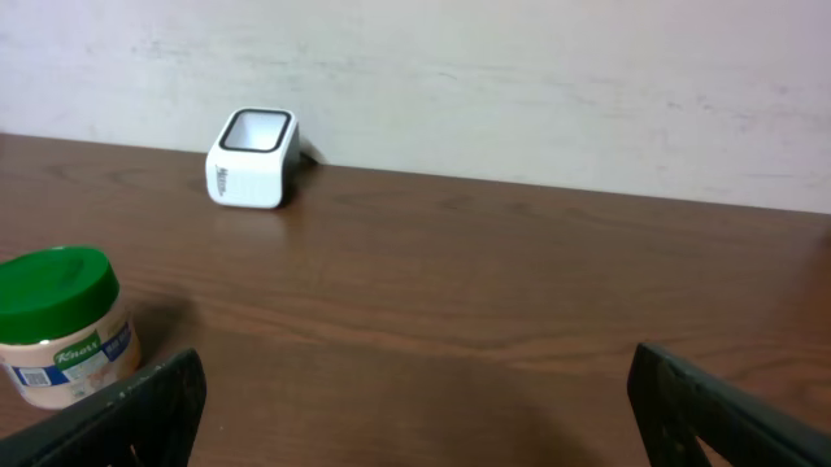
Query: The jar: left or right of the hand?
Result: left
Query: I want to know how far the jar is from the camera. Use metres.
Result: about 0.234 m
